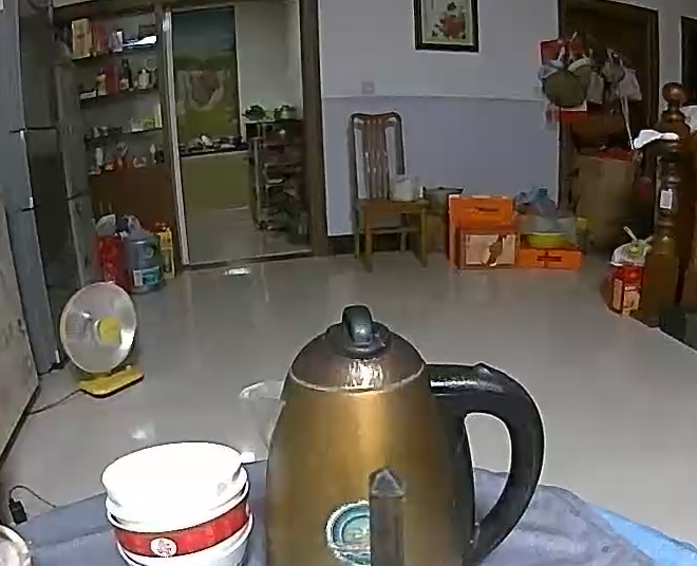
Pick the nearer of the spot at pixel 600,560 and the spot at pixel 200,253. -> the spot at pixel 600,560
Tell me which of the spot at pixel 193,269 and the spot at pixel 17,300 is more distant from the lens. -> the spot at pixel 193,269
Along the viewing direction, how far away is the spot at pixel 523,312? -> roughly 3.29 m
